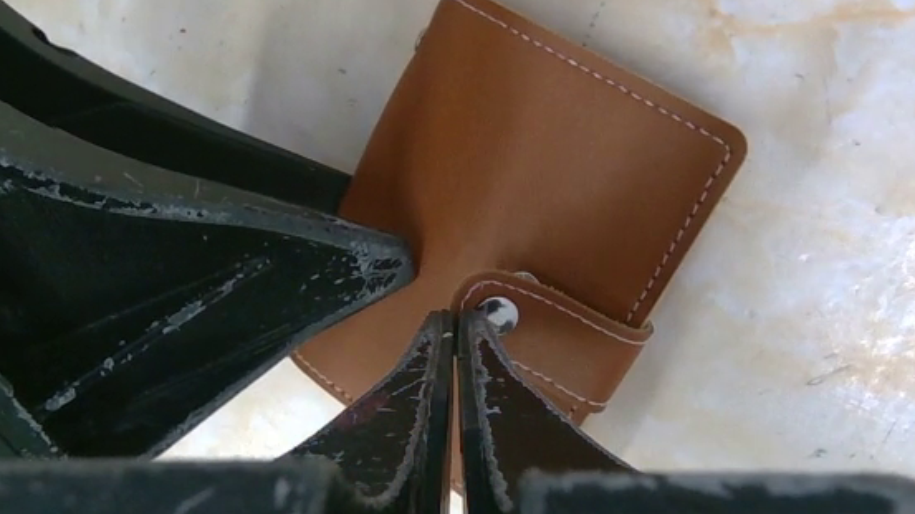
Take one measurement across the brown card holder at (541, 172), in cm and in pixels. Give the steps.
Real size ≈ 7.6 cm
Edge pixels: (358, 169), (646, 319)
Size in the image = √((646 - 358)² + (319 - 169)²) = 325 px
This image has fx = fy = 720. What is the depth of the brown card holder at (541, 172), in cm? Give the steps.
Distance = focal length × real size / size in the image = 720 × 7.6 / 325 = 16.8 cm
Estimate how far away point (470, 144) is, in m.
0.160
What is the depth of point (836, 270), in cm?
15.6
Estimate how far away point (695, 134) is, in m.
0.139
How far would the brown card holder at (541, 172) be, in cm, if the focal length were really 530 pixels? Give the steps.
Distance = focal length × real size / size in the image = 530 × 7.6 / 325 = 12.4 cm
